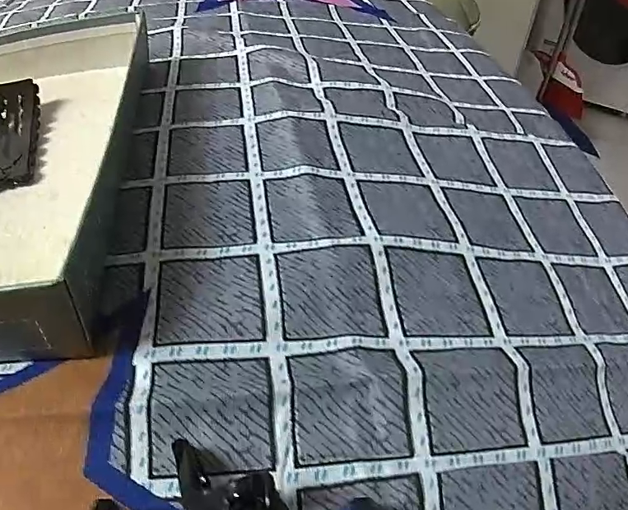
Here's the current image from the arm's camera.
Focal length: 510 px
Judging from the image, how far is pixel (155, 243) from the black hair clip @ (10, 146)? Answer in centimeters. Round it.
around 10 centimetres
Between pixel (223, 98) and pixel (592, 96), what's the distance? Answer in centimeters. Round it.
around 185 centimetres
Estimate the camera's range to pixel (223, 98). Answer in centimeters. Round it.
around 25 centimetres
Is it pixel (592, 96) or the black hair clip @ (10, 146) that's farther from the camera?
pixel (592, 96)
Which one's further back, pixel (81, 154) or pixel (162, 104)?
pixel (162, 104)
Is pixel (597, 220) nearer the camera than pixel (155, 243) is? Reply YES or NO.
NO
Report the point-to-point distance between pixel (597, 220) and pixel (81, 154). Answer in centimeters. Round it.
around 24 centimetres
